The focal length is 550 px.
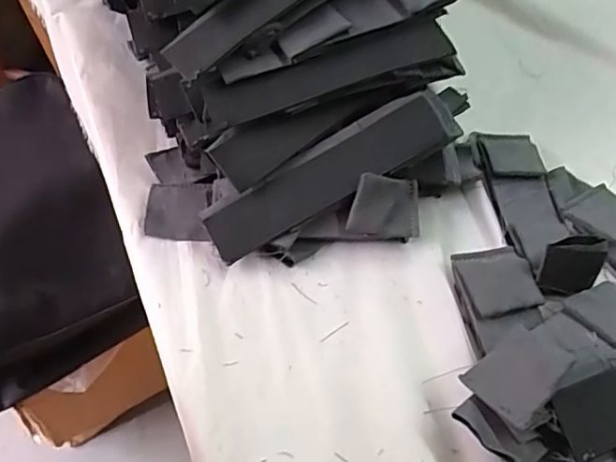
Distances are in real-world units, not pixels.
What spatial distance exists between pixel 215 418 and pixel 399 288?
152mm

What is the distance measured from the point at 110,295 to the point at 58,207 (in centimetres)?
15.1

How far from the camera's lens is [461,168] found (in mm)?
436

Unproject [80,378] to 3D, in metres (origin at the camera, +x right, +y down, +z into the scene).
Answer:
(-0.335, 0.217, 0.809)

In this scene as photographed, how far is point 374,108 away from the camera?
0.409 metres

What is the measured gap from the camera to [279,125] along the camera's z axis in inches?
15.45

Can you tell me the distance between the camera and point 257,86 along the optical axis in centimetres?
39.3

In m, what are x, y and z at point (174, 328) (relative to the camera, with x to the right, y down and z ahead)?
(-0.087, 0.064, 0.358)

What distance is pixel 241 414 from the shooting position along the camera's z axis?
12.84 inches

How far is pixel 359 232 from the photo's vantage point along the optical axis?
1.296 feet

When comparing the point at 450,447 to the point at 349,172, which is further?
the point at 349,172

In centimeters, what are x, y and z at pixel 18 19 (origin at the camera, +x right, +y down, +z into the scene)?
(-68.3, -50.0, 129.8)

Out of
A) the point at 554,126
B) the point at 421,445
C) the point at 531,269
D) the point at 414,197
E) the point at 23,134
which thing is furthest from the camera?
the point at 23,134

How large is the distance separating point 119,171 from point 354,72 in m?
0.199

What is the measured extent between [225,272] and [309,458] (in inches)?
5.47

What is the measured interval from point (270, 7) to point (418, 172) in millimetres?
160

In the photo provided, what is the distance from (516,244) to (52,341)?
614 mm

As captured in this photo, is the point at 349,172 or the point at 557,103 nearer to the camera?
the point at 349,172

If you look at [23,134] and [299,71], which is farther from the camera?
[23,134]

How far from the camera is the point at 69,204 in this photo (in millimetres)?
800

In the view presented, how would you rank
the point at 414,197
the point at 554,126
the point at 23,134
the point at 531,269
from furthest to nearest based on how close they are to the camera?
the point at 23,134
the point at 554,126
the point at 414,197
the point at 531,269

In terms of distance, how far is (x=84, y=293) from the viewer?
77.2 cm

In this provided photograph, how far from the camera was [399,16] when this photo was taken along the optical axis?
418 millimetres
